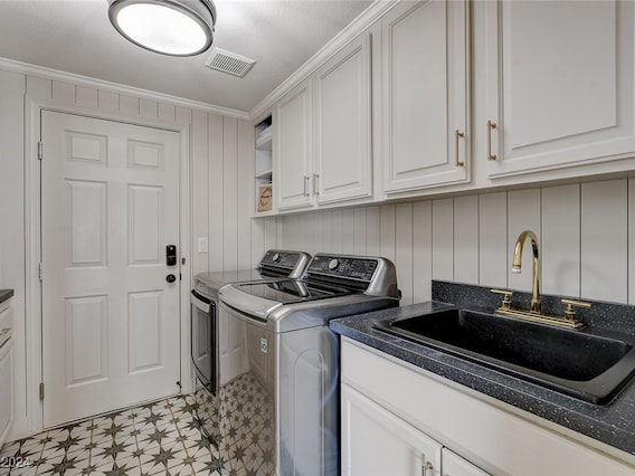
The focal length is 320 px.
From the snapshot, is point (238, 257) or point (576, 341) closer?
point (576, 341)

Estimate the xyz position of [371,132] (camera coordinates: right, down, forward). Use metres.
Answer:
(0.25, -0.48, 1.45)

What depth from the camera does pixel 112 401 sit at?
2.26 m

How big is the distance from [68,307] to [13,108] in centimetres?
125

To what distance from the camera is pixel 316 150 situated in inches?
71.2

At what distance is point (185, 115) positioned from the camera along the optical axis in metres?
2.49

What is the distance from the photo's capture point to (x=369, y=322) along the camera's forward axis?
1.19 m

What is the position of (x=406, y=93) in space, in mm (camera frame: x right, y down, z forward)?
(355, -576, 1274)

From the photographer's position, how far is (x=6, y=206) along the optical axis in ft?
6.41

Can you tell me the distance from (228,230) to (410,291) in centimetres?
161

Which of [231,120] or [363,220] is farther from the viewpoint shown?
[231,120]

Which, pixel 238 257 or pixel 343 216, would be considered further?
pixel 238 257

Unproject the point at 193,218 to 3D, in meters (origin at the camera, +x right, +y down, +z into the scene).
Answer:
(-0.95, -0.15, 2.52)

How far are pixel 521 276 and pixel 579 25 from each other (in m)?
0.82

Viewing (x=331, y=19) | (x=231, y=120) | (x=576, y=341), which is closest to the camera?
(x=576, y=341)

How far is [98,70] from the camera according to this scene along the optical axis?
6.68 ft

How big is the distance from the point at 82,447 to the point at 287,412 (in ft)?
4.95

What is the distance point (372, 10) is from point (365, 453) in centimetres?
176

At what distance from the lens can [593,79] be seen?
2.60 feet

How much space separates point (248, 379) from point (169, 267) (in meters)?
1.42

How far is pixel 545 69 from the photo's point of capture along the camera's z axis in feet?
2.88

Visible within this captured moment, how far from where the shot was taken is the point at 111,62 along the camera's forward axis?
192 cm

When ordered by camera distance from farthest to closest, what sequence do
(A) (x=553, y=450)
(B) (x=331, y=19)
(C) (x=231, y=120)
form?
(C) (x=231, y=120) → (B) (x=331, y=19) → (A) (x=553, y=450)
